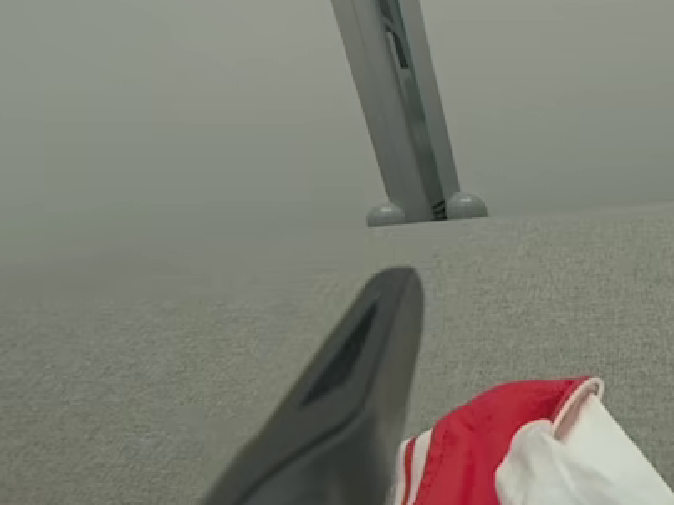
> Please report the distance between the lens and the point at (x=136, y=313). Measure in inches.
Approx. 18.5 in.
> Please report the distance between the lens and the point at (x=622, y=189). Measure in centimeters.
Approx. 72.7 cm.
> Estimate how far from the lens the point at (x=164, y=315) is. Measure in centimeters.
Approx. 46.1 cm.
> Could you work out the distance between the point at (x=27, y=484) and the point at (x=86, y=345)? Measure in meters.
Approx. 0.100 m.
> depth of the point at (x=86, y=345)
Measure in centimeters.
Approx. 45.1 cm.
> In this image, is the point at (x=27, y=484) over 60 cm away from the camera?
Nope.
